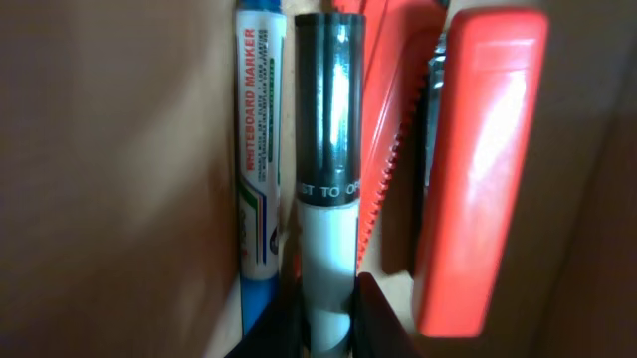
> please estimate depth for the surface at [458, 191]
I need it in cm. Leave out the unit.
9.2
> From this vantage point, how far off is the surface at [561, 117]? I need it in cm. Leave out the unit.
11.3
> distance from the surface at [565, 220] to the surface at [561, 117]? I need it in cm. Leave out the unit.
4.1
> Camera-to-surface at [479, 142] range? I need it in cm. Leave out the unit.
8.6
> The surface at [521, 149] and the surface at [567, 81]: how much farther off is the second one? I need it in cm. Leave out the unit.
2.2
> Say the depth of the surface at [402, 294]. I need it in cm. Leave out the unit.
13.8
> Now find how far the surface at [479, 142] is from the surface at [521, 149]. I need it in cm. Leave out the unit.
1.2
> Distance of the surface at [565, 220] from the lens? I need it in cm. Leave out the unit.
12.4
